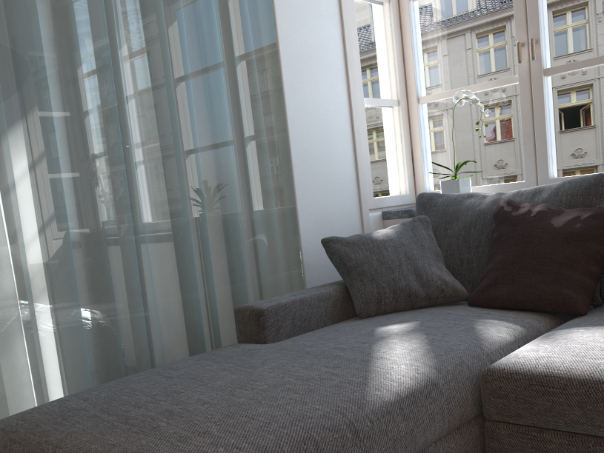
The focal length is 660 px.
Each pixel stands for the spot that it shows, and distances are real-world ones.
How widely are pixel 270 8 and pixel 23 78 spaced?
119 cm

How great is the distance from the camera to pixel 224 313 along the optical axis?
8.60 ft

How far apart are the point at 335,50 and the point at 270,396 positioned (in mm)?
2071

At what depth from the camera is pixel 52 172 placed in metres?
2.15

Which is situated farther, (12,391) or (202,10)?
(202,10)

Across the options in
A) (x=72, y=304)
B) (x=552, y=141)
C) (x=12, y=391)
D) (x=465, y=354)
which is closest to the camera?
(x=465, y=354)

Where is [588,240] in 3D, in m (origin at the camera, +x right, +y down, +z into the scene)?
(0.98, 0.05, 2.24)

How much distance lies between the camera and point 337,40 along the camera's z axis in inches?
127

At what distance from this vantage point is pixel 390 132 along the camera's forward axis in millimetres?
39215

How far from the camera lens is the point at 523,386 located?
166 cm

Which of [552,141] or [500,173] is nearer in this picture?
[552,141]

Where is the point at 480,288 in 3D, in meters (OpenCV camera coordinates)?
(0.67, 0.23, 2.43)

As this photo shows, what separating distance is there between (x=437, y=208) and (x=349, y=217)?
0.52 m

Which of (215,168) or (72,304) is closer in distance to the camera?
(72,304)

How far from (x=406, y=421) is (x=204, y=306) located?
121cm

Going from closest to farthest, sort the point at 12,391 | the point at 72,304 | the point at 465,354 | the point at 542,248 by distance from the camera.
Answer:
the point at 465,354 < the point at 12,391 < the point at 72,304 < the point at 542,248

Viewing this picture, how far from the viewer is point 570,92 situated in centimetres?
5780

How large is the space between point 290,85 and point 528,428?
1.85 meters

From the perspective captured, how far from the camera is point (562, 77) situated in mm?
58106

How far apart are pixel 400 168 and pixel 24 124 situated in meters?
20.4

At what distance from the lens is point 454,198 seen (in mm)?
2827

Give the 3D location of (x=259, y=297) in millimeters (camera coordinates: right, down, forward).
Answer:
(-179, 301, 2765)

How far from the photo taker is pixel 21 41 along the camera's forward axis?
211cm
